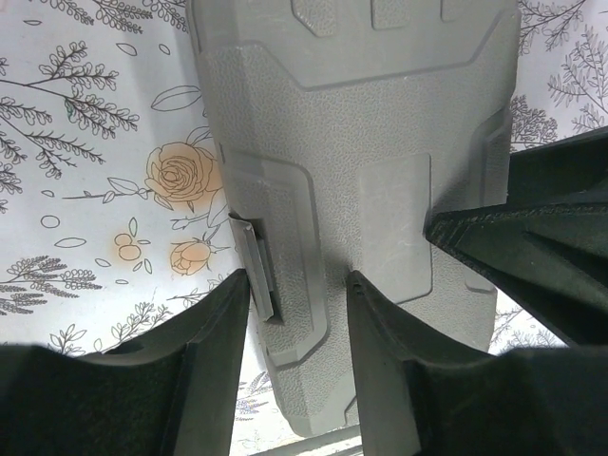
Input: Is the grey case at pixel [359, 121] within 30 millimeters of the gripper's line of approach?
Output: No.
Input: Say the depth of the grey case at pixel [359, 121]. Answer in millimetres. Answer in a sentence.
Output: The scene depth at the grey case at pixel [359, 121] is 124 millimeters.
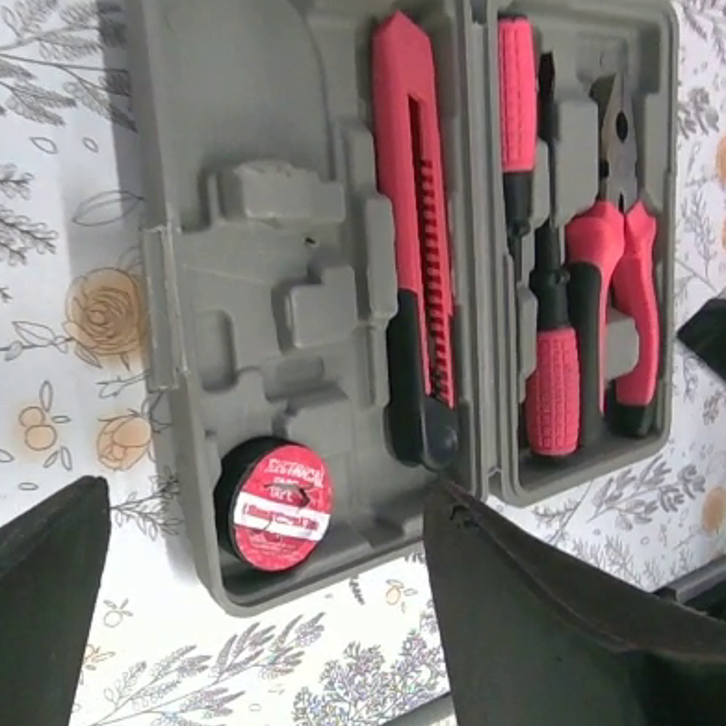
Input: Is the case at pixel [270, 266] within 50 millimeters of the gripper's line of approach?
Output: Yes.
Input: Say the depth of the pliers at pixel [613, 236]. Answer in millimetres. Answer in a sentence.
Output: The scene depth at the pliers at pixel [613, 236] is 301 millimeters.
